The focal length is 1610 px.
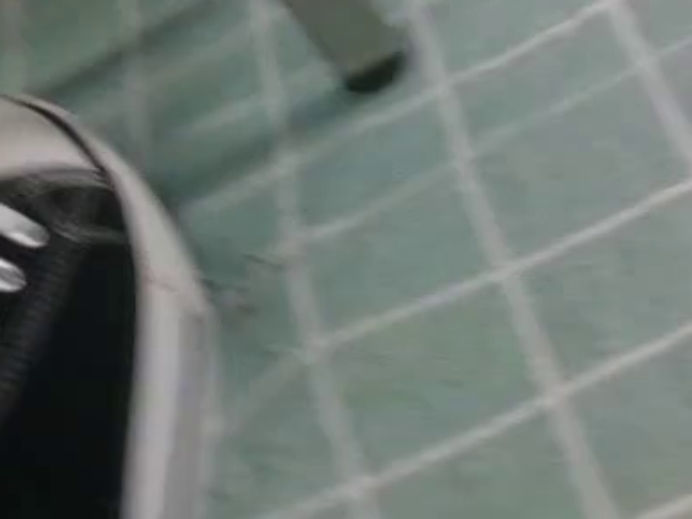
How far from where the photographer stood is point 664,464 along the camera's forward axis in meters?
0.329

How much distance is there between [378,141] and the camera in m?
0.452

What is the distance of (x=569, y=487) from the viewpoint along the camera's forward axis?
0.337 metres

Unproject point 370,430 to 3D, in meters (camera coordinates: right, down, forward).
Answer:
(0.006, 0.040, 0.376)

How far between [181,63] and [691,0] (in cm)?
17.9

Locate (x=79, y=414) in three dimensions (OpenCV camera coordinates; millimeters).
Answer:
(-63, 36, 375)

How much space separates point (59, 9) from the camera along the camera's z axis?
609 mm

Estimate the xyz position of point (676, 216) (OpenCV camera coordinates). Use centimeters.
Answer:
(7.5, -1.0, 37.6)

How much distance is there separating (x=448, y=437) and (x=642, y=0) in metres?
0.142

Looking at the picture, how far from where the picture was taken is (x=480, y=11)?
0.471m

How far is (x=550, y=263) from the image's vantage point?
0.385m

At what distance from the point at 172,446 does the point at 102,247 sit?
59mm

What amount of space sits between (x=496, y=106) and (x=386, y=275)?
0.060 m

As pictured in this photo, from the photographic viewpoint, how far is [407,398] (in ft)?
1.239

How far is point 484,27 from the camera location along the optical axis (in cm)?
46.5

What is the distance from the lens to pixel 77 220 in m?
0.422

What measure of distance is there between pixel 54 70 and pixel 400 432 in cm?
26.2

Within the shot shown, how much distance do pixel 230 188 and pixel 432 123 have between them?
0.065 meters
